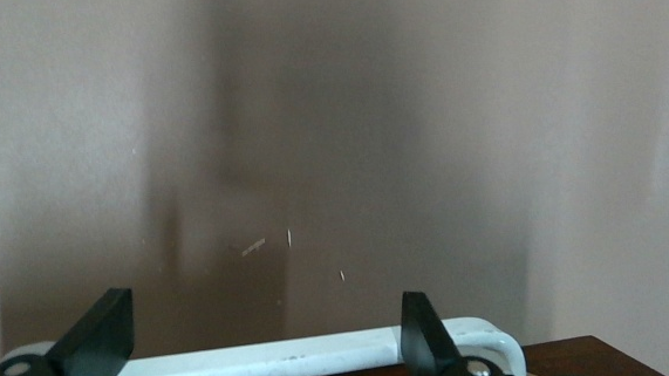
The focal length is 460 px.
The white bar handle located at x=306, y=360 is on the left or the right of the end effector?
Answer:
right
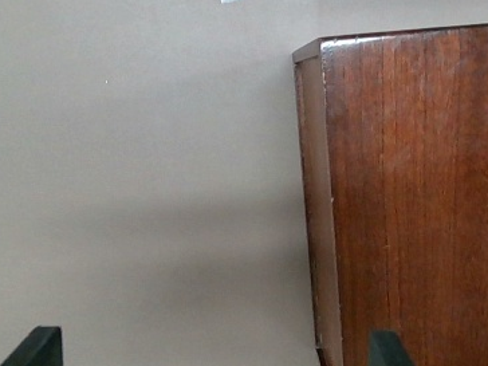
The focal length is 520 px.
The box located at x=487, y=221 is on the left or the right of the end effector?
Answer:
right
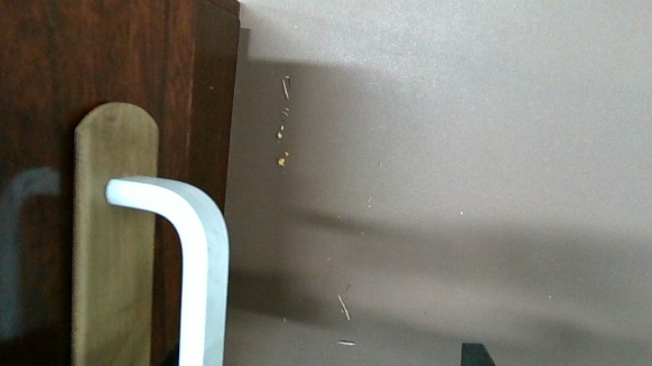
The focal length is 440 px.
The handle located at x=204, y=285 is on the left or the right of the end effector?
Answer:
left
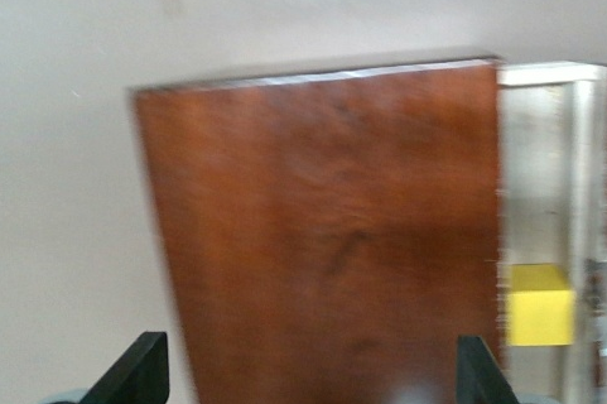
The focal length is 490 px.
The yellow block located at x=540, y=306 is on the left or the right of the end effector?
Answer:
right
